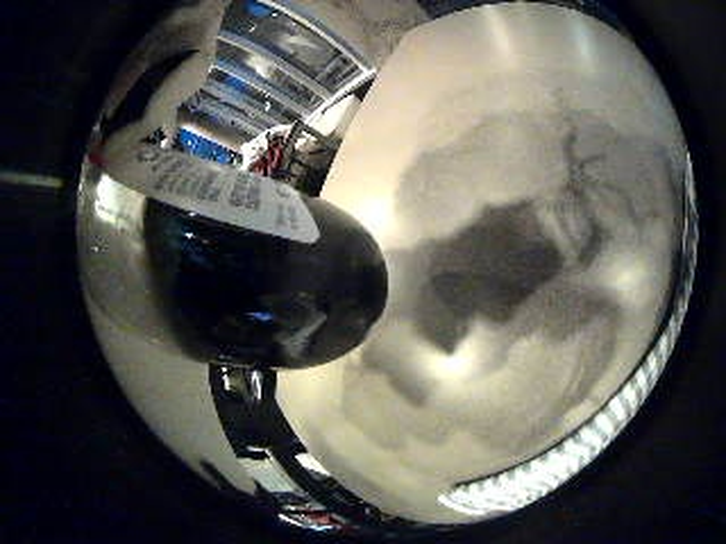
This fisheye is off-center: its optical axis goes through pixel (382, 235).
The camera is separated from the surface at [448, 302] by 9.5 centimeters.
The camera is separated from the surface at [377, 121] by 21.1 centimeters.
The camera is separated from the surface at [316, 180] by 176.4 centimeters.
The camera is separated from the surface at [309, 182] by 185.9 centimeters.
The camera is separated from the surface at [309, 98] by 238.5 centimeters.
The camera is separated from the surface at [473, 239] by 9.7 centimeters.
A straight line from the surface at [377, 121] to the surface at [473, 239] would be 20.1 centimeters long.
